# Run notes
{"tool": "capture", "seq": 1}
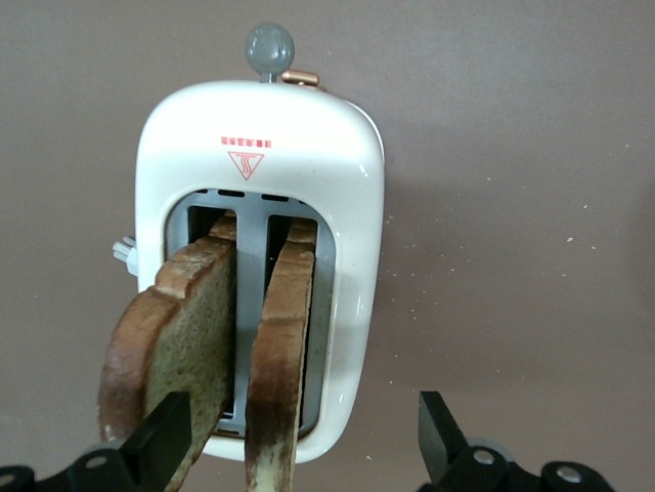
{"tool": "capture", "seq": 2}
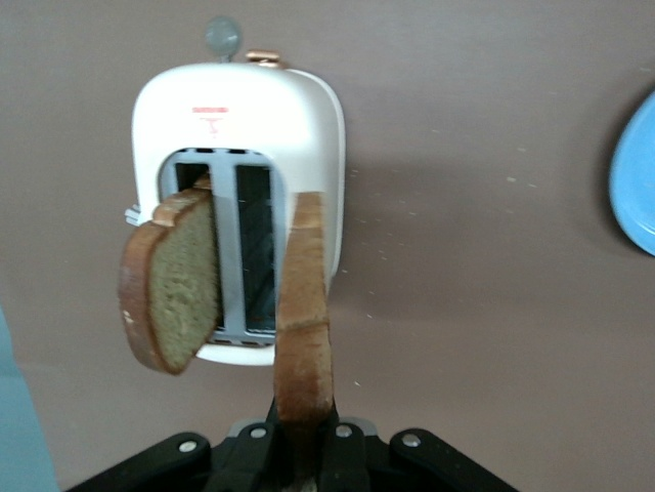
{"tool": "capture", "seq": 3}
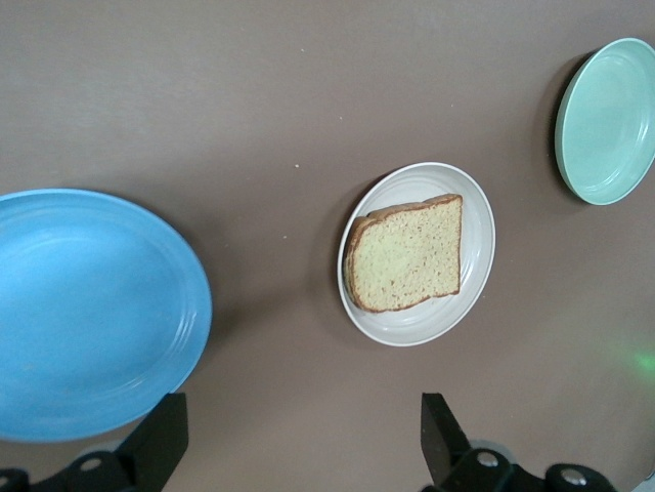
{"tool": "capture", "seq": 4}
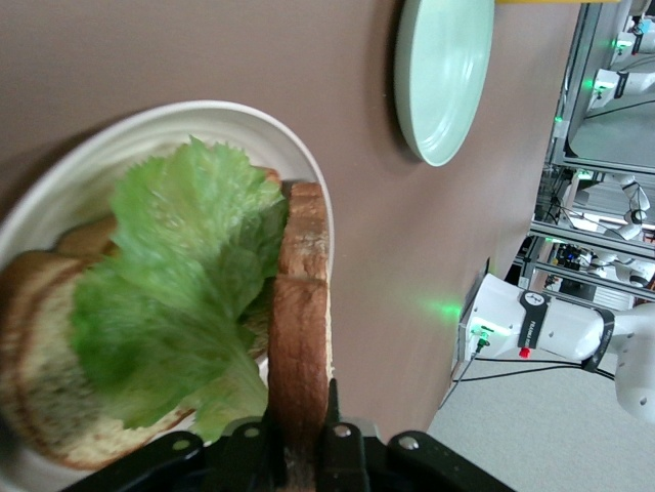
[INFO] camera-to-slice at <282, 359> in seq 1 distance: 5.7 inches
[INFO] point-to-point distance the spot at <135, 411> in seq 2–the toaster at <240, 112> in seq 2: 19.8 inches
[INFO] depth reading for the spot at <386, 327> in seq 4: 19.1 inches
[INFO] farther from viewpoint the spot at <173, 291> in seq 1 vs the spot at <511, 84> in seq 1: the spot at <511, 84> in seq 1
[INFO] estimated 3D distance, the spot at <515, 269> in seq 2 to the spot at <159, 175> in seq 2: 14.4 inches
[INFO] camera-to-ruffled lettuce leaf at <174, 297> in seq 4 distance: 6.1 inches
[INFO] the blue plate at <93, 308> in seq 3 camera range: 12.5 inches
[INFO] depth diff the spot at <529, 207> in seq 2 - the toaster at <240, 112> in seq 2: 6.5 inches
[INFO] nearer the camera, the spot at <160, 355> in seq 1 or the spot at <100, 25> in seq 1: the spot at <160, 355> in seq 1
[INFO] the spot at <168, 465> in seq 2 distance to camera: 4.0 inches
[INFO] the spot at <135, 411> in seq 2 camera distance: 22.2 inches
